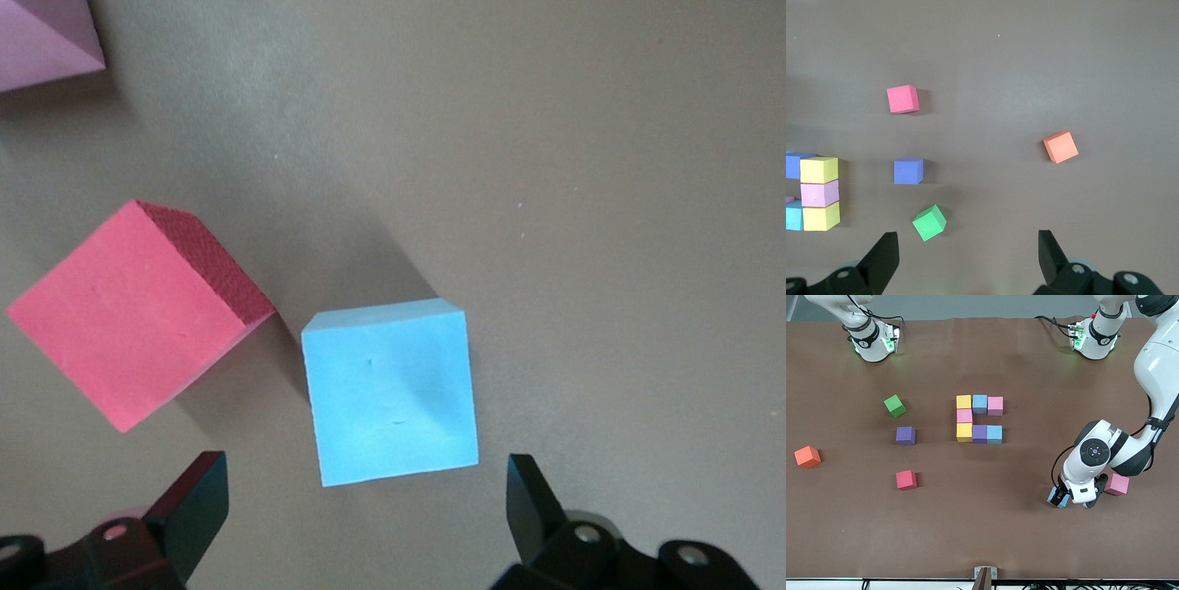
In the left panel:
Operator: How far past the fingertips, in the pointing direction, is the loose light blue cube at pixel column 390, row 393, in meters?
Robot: 0.015 m.
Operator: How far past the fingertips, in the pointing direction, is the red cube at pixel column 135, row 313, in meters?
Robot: 0.010 m.
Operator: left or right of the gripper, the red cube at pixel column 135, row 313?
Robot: Left, judging by the image.
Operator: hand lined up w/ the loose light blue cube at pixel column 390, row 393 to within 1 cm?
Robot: no
